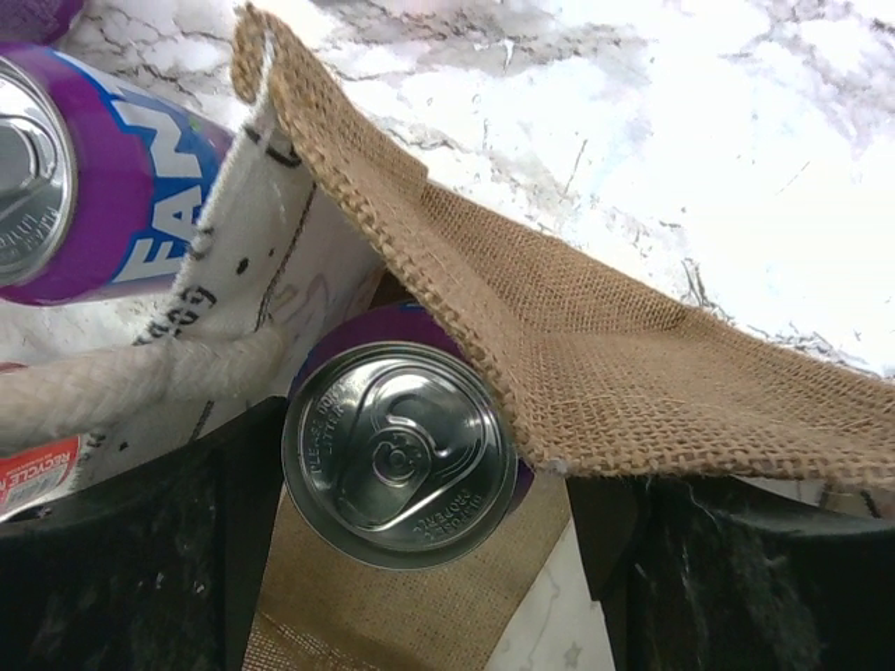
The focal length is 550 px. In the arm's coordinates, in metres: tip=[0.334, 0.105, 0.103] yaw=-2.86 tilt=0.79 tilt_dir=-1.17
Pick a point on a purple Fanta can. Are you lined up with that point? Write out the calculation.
Purple Fanta can: at (38, 21)
Where the gripper would land if lowered straight down: (425, 405)
Error right in the picture ≈ -0.162 m
Error up in the picture ≈ 0.136 m
Picture right, in the arm's axes = (cos(yaw), sin(yaw)) = (cos(-2.86), sin(-2.86)) = (-0.961, -0.278)
Picture up, in the arm's axes = (-sin(yaw), cos(yaw)) = (0.278, -0.961)
Move = error right × picture right + error up × picture up = -0.162 × (-0.961, -0.278) + 0.136 × (0.278, -0.961) = (0.193, -0.086) m
Goal = tip + move = (0.334, 0.105) + (0.193, -0.086) = (0.527, 0.019) m
Length of the move = √(0.193² + (-0.086)²) = 0.211 m
Lined up (within 0.02 m)? 0.211 ≥ 0.02, so no
